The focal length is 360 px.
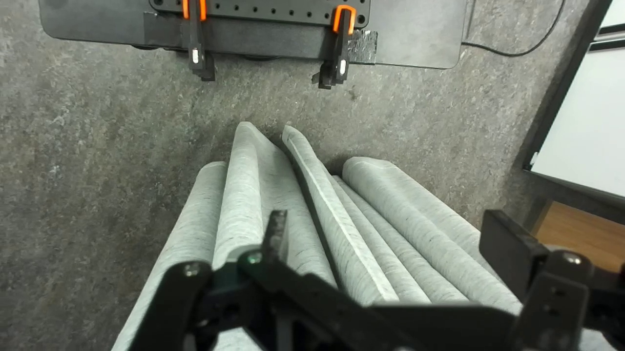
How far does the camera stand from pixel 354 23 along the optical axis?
0.494m

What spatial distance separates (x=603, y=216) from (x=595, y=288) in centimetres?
168.8

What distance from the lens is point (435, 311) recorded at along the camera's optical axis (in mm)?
94

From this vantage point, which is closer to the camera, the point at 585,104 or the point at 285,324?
the point at 285,324

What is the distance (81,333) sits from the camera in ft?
4.615

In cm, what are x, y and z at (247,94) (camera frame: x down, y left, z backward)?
(-29.9, 24.5, -131.0)

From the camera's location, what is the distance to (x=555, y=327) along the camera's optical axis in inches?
3.09

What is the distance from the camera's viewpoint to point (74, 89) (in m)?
1.235

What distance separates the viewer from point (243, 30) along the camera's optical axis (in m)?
0.506

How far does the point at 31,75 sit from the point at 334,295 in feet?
4.974

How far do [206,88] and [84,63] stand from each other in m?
0.408

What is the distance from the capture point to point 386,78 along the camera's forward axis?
53.05 inches

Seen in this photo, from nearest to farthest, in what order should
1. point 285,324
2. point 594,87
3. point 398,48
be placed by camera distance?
1. point 285,324
2. point 398,48
3. point 594,87

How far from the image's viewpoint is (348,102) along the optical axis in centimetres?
135.0

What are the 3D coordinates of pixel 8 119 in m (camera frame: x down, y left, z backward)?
(-0.195, 1.044, -1.223)

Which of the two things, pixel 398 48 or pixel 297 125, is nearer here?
pixel 398 48

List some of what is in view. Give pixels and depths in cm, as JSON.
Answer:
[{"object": "black perforated table", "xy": [269, 36], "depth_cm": 51.2}]

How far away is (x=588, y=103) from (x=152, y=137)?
1.578 metres
